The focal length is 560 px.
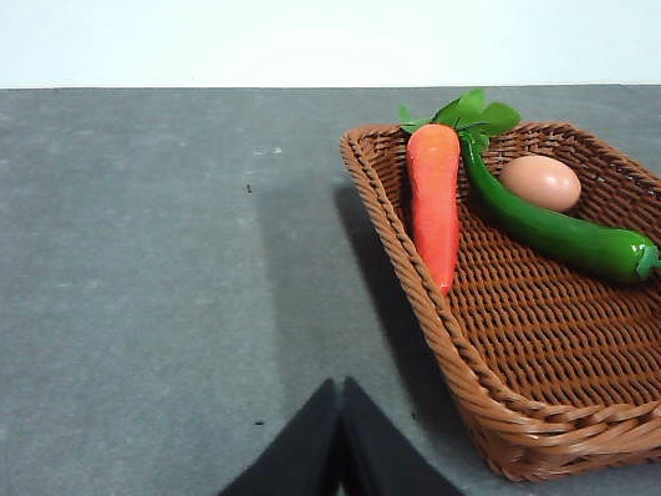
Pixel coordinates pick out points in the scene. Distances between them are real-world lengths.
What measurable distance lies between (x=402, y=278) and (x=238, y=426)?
0.348ft

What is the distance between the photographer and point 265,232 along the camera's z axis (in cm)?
42.6

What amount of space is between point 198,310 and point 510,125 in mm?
275

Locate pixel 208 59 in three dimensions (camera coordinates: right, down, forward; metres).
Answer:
(-0.151, -0.233, 0.708)

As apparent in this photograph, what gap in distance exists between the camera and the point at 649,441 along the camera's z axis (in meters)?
0.19

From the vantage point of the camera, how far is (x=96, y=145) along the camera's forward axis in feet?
1.83

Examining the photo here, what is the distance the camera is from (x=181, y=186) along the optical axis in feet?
1.59

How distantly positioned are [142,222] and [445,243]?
23.2cm

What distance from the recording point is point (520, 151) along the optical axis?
461mm

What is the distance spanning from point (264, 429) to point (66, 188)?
12.24 inches

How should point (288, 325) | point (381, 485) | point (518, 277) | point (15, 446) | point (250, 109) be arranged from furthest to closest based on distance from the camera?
point (250, 109)
point (518, 277)
point (288, 325)
point (15, 446)
point (381, 485)

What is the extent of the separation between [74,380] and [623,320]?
303 millimetres

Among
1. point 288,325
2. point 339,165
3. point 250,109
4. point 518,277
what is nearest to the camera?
point 288,325

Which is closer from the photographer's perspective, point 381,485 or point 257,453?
point 381,485

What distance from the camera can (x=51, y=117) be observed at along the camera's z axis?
61.7 cm

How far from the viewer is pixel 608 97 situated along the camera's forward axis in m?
0.74

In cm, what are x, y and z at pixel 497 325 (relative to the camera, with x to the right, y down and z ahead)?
(9.4, 4.4, 31.8)

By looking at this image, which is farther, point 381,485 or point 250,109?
point 250,109

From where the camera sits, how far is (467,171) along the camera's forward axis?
1.404ft

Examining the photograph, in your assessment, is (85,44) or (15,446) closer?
(15,446)

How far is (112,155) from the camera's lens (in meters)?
0.54

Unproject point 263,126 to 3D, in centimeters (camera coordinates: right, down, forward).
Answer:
(-7.3, -13.2, 61.8)

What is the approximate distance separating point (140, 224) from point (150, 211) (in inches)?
0.83
